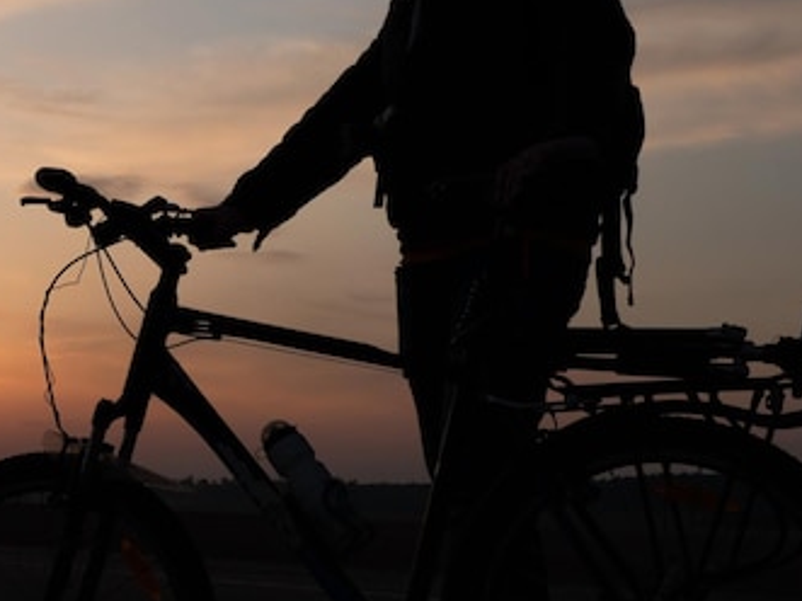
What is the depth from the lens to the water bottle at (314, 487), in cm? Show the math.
Edges: (266, 424), (362, 544)
Physical size across the line of sight: about 37.6 cm
Size in the image = sqrt((362 - 266)^2 + (544 - 424)^2) = 154 px
Focal length: about 1830 px
Distance = focal length * physical size / size in the image = 1830 * 37.6 / 154 = 446.8 cm
